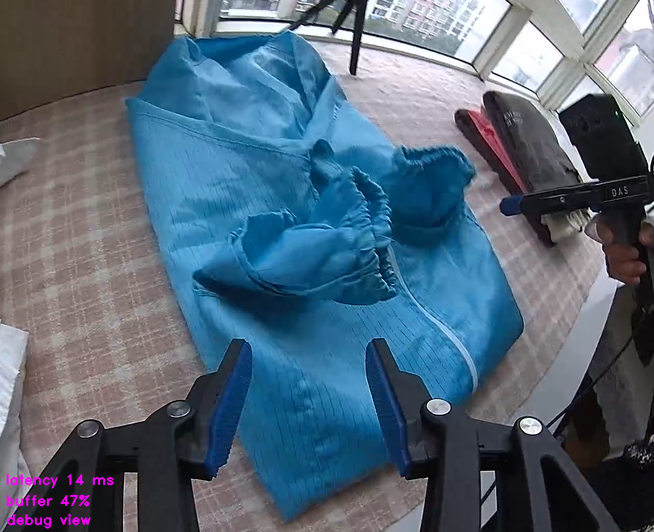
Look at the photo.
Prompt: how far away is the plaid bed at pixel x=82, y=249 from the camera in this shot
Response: Roughly 199mm.

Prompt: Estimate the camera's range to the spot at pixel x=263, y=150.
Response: It's 258mm away.

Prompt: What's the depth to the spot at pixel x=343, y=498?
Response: Roughly 180mm from the viewpoint.

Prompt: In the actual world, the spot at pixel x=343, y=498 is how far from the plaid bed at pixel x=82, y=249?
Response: About 271mm.

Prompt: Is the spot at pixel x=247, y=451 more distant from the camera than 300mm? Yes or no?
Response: no

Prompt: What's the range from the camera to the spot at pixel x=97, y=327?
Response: The spot at pixel x=97, y=327 sits about 180mm away.

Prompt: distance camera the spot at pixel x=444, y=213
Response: The depth is 279mm.

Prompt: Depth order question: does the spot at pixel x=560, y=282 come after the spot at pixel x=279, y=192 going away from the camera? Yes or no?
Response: yes

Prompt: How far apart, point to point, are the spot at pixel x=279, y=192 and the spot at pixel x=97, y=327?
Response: Roughly 178mm in a straight line.

